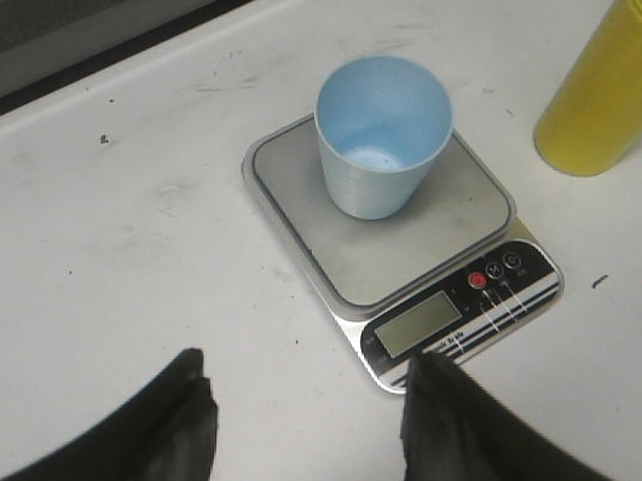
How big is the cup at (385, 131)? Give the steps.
Physical size ≈ 9.3 cm
Opposite edges: (375, 56), (396, 211)
Size in pixels = √((396 − 375)² + (211 − 56)²) = 156 px
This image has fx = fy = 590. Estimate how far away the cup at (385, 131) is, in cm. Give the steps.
Distance from the camera = focal length × physical size / size in pixels = 590 × 9.3 / 156 = 35.2 cm
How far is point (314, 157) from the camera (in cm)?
40.2
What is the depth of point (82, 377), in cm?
37.9
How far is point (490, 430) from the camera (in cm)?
8.7
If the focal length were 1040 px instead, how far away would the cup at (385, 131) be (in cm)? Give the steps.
Distance from the camera = focal length × physical size / size in pixels = 1040 × 9.3 / 156 = 62.0 cm
